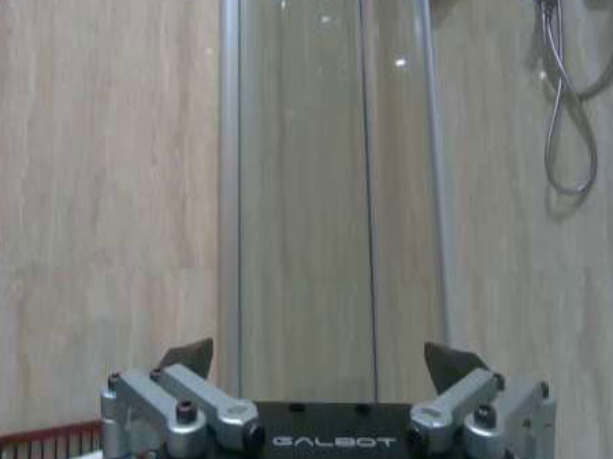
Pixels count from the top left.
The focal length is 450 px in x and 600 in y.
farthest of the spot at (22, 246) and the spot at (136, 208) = spot at (136, 208)
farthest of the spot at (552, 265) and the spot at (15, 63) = spot at (552, 265)
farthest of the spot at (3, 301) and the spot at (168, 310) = spot at (168, 310)
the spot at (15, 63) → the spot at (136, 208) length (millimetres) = 186
